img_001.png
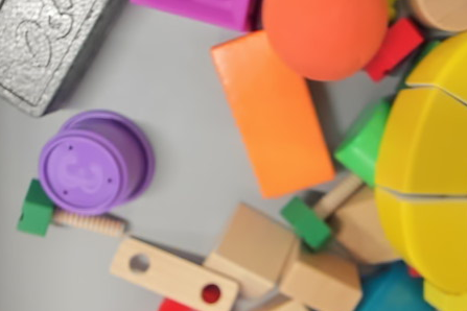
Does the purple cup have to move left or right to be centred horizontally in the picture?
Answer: right
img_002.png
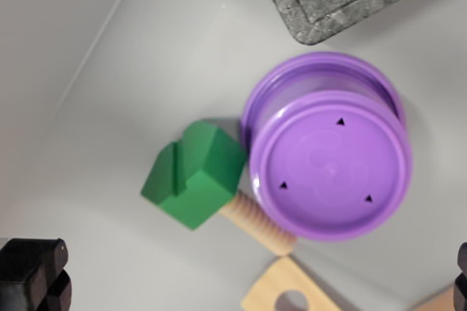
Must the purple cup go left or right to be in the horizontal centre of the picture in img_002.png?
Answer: left
